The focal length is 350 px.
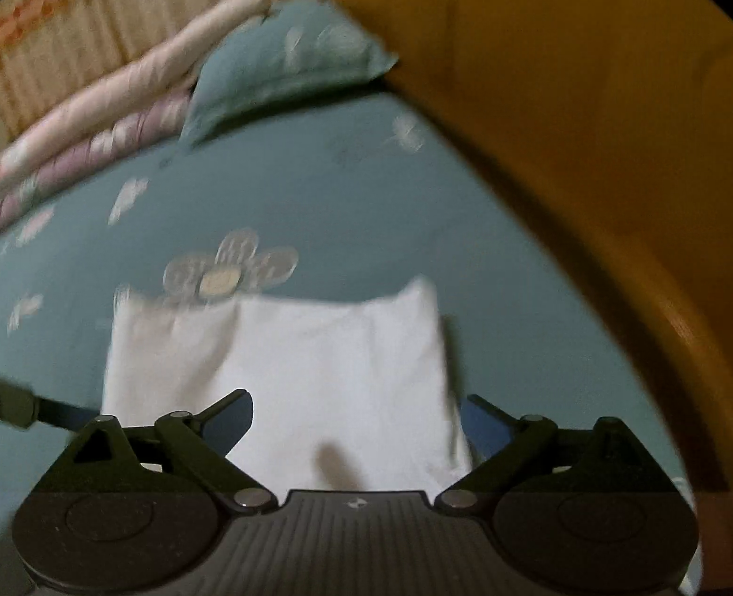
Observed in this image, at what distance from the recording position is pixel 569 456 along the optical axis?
0.077 m

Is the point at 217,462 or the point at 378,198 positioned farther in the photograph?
the point at 378,198

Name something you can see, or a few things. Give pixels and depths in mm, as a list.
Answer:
- teal flowered bedsheet (322, 203): 398 mm
- rolled pink quilt (110, 114): 606 mm
- white garment (285, 368): 232 mm
- teal pillow (294, 62): 548 mm

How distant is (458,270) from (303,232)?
0.544ft

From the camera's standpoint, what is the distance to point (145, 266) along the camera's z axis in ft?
1.221

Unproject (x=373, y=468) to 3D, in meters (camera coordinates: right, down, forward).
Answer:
(0.004, 0.094, 0.179)

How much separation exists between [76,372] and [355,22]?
84.6 cm

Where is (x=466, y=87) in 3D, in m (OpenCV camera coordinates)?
(0.127, -0.267, 0.376)

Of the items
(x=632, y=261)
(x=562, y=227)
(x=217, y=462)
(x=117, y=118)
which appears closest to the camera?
(x=217, y=462)

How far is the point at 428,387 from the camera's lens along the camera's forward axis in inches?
8.11

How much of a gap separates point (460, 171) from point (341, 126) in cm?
24.2

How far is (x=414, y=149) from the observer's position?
46.0cm

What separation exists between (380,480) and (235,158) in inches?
20.90

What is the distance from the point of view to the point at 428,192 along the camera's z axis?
0.388 metres

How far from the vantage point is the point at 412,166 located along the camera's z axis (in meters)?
0.429

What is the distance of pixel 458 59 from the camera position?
14.63 inches

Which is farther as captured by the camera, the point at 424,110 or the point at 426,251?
the point at 424,110

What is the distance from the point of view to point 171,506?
4.8 cm
